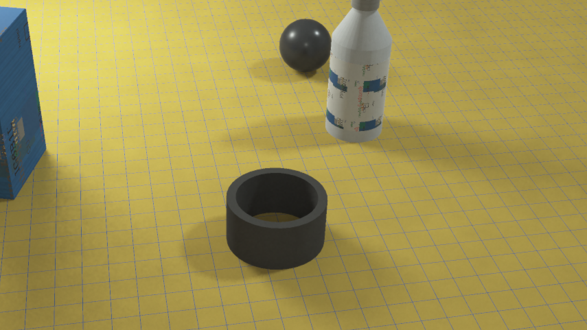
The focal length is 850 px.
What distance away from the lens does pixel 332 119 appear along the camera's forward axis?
3.129 ft

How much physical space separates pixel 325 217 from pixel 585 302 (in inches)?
9.54

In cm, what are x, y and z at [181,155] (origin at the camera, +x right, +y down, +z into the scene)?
(-12.0, -1.0, 92.0)

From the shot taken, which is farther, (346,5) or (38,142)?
(346,5)

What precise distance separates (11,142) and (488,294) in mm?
469

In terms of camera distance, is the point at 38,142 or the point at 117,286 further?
the point at 38,142

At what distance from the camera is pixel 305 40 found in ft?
3.42

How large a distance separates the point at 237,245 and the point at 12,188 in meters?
0.24

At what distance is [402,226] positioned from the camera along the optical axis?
2.735 feet

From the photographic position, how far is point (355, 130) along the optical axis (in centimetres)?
94.6

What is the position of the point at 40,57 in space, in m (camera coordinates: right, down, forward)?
(-0.322, -0.137, 1.089)

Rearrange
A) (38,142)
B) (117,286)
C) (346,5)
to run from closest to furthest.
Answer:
(117,286) → (38,142) → (346,5)

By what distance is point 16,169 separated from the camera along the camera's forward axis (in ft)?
2.76

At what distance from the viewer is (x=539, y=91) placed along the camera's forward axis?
3.511 ft

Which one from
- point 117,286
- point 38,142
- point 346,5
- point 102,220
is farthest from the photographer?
point 346,5

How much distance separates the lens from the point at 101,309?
28.50 inches

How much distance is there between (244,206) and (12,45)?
26.5 centimetres

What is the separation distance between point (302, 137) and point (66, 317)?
0.35m

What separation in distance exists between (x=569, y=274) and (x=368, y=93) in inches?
11.13

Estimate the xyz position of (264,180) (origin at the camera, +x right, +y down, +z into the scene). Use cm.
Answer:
(-2.8, 1.4, 81.9)

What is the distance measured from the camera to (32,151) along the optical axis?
0.88 meters

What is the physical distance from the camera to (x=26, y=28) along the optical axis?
0.83m
